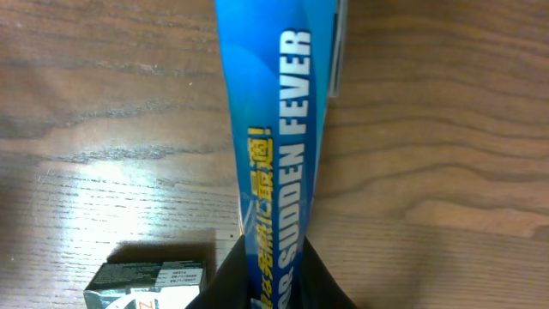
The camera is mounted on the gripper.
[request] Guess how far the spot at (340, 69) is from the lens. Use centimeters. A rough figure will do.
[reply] The spot at (340, 69) sits about 15 centimetres away.
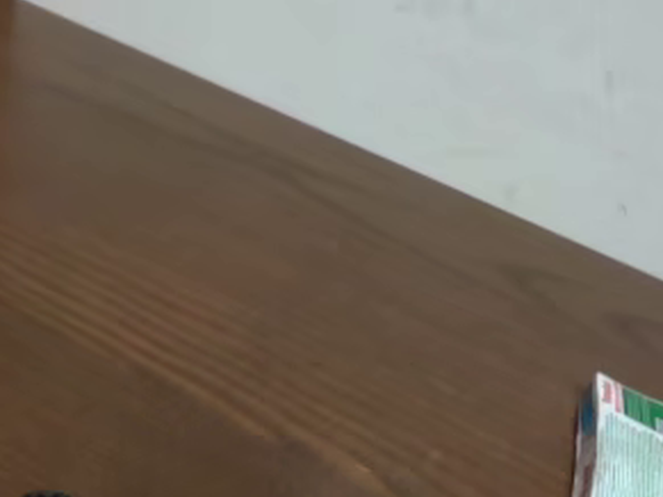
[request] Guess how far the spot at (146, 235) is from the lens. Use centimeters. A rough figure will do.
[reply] The spot at (146, 235) sits about 45 centimetres away.
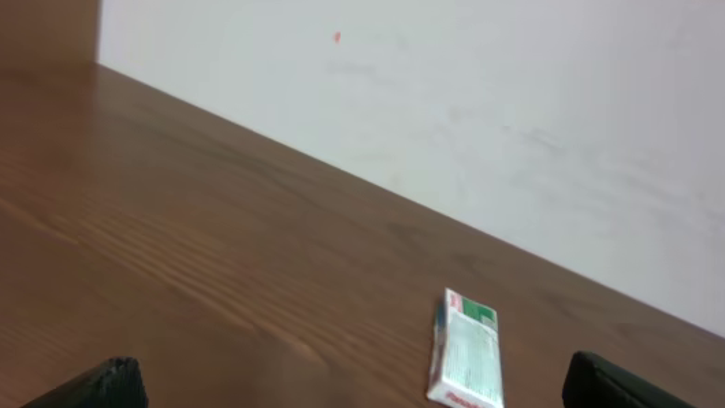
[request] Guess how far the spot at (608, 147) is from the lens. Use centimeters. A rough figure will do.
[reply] The spot at (608, 147) sits about 55 centimetres away.
